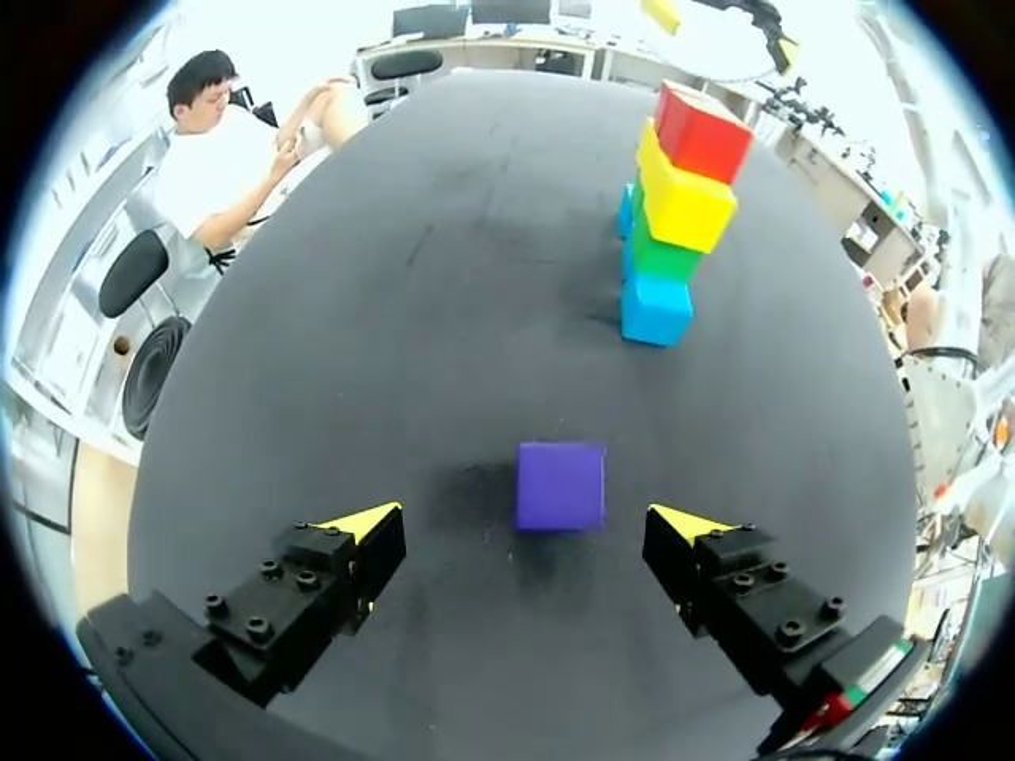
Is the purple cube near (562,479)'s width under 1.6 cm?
nope
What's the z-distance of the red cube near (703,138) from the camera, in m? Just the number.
0.089
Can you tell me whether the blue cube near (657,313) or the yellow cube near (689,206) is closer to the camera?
yellow cube
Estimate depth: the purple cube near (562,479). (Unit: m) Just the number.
0.113
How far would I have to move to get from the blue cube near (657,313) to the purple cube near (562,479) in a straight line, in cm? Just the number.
9.5
